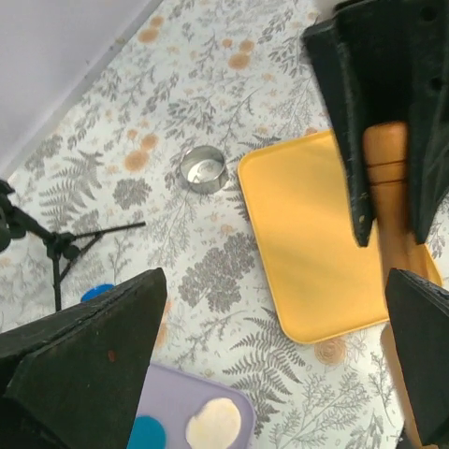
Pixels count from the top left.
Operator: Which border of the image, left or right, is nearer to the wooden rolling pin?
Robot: right
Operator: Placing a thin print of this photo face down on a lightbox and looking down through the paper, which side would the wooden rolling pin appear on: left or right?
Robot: left
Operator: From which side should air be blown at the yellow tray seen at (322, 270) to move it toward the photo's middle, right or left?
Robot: right
